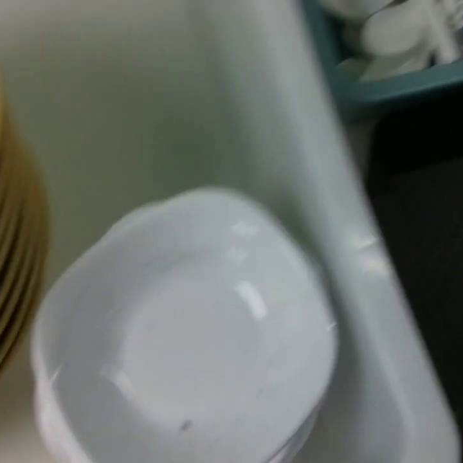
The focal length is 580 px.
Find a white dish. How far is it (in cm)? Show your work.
Position in the image: (184, 346)
Edge pixels: (35, 326), (335, 326)
Apparent span = 335 − 35 = 300 px
Real span ≈ 13.3 cm
Distance from the camera = focal length × real span / apparent span = 580 × 13.3 / 300 = 25.7 cm
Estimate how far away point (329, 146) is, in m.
0.294
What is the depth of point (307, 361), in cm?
27.8
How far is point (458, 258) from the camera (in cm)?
42.1
